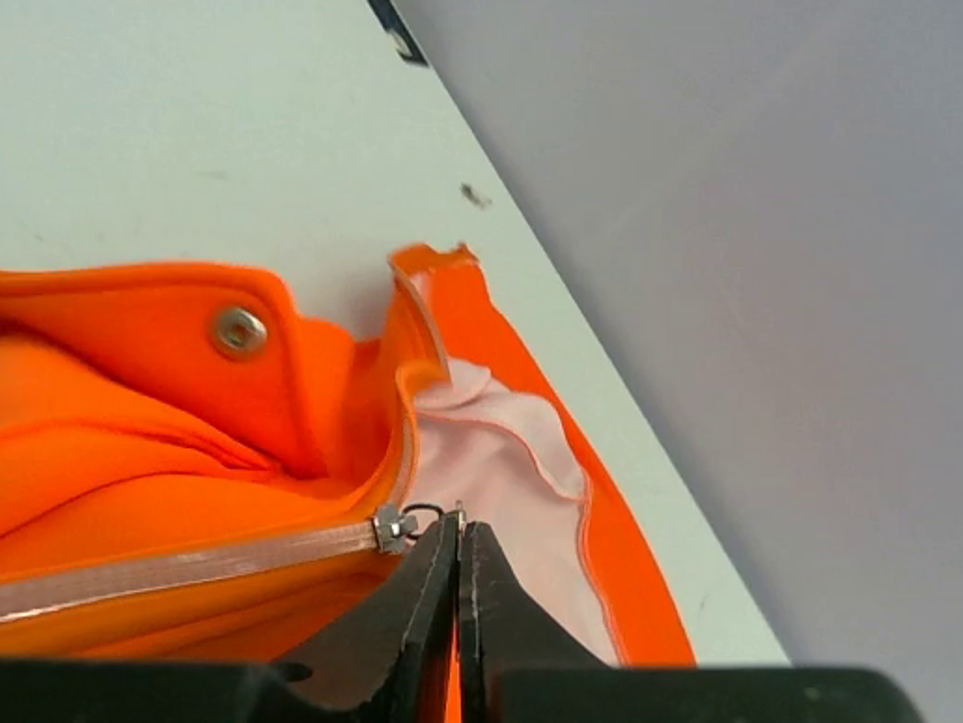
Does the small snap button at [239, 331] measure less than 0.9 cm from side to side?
No
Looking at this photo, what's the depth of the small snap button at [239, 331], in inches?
10.7 in
